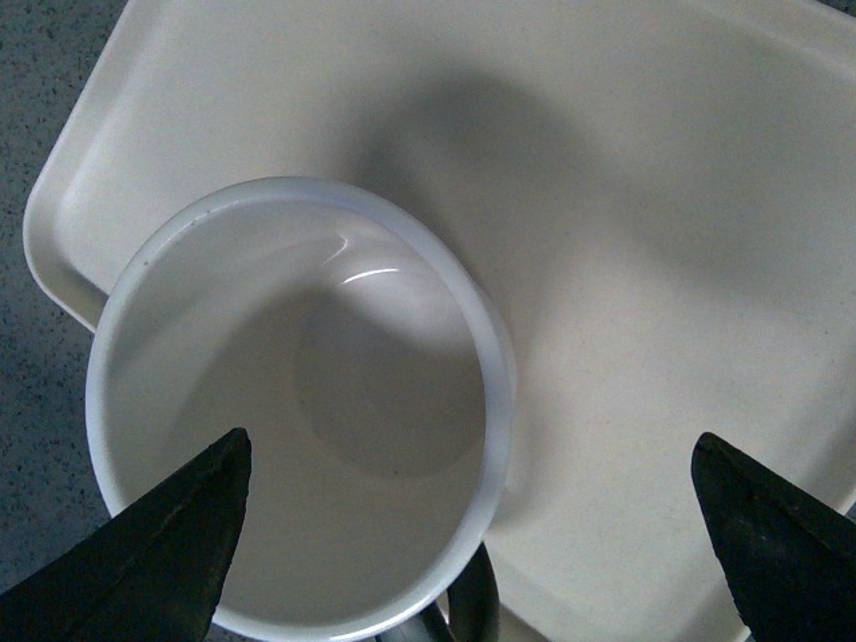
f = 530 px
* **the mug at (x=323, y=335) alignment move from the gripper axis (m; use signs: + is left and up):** [0.046, -0.028]
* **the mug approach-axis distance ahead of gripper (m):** 0.087
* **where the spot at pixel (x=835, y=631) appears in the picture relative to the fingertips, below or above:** below
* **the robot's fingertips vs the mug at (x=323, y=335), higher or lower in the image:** lower
